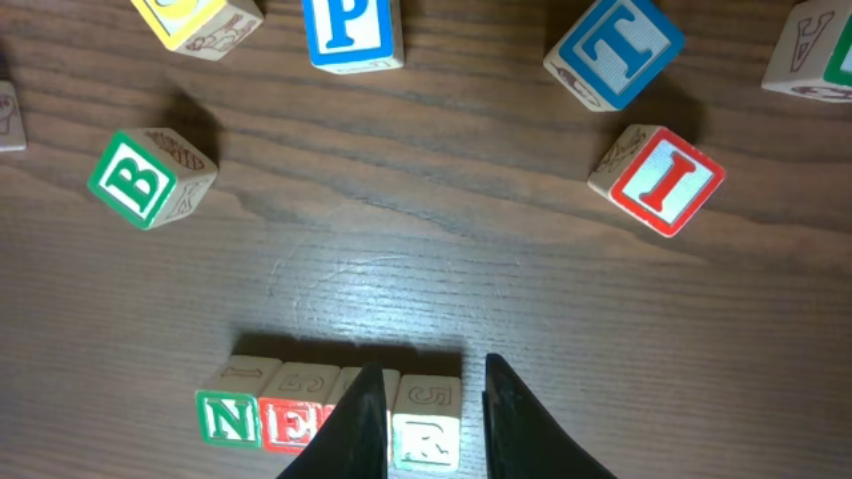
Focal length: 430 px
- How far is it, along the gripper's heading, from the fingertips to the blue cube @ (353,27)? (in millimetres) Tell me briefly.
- The blue cube @ (353,27): 92mm.
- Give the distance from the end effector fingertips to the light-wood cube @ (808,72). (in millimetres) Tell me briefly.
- About 164mm.
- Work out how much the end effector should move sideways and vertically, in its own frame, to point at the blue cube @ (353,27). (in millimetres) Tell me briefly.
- Move 24mm to the left and 75mm up.
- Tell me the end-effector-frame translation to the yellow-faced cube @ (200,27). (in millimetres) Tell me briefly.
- Move 79mm to the left, 76mm up and 97mm forward.
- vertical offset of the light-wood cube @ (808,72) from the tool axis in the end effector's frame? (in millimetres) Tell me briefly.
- Go 62mm up.
